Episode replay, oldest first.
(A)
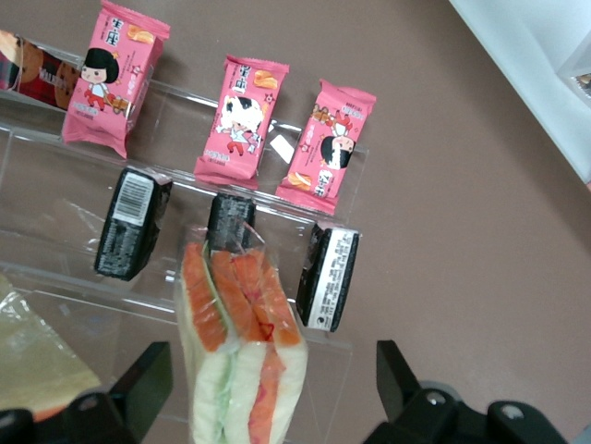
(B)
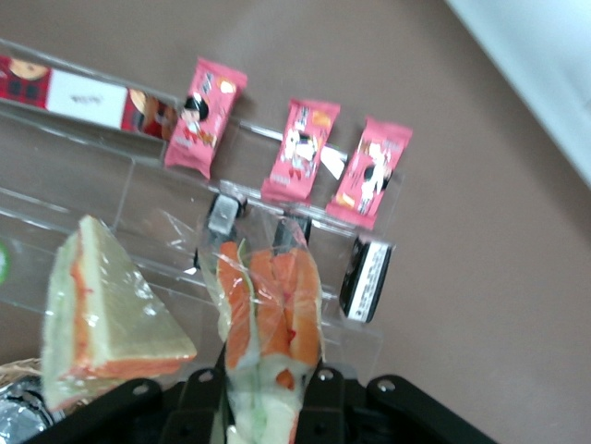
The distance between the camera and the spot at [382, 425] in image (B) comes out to 97 mm.
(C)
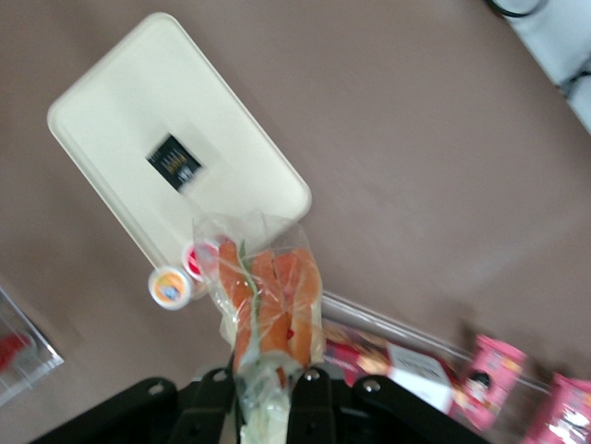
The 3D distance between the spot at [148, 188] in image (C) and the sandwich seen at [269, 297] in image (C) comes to 471 mm.
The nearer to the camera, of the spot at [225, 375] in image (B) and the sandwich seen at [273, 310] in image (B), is the spot at [225, 375] in image (B).
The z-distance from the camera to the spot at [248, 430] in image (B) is 111 mm.
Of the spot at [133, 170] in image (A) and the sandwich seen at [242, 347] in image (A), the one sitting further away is the spot at [133, 170] in image (A).
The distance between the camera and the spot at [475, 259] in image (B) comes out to 469 mm.
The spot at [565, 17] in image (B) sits 450 mm from the camera.
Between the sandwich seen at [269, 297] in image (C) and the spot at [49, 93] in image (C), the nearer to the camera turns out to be the sandwich seen at [269, 297] in image (C).
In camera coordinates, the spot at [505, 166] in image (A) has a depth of 418 mm.
